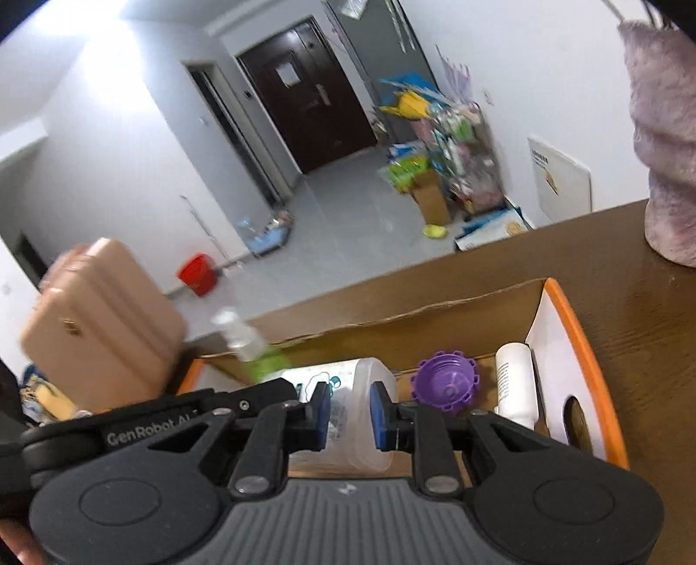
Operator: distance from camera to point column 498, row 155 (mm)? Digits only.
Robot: 1451
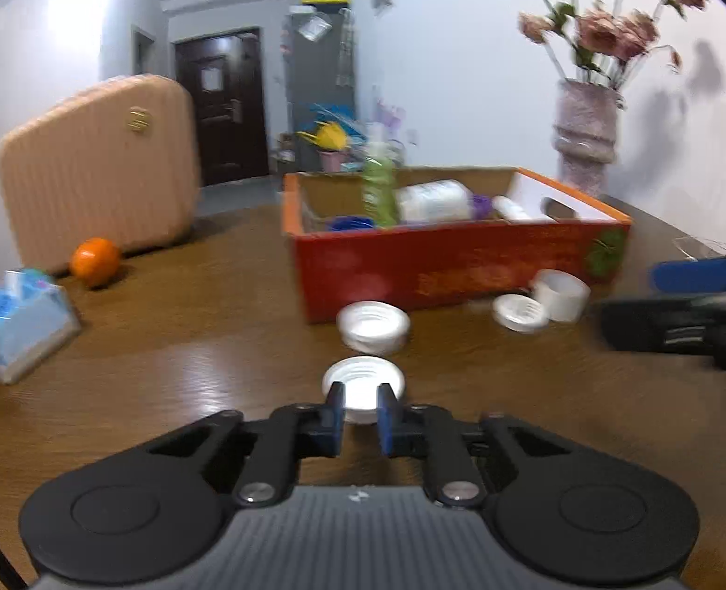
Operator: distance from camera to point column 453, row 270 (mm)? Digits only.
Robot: 256
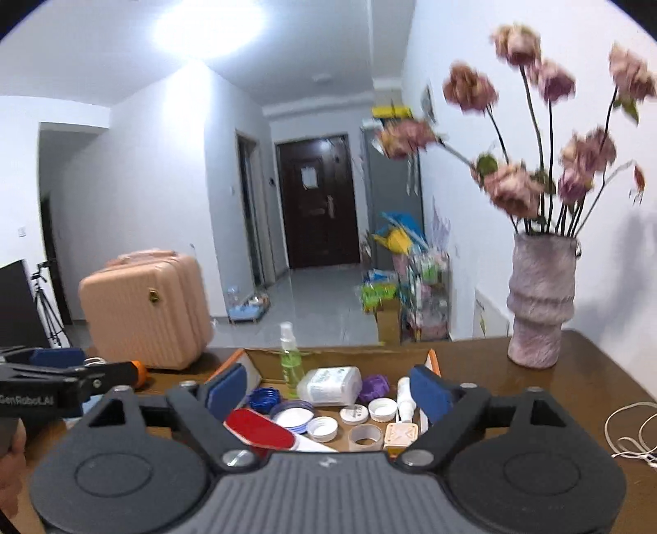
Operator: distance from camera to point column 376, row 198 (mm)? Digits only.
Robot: 2910
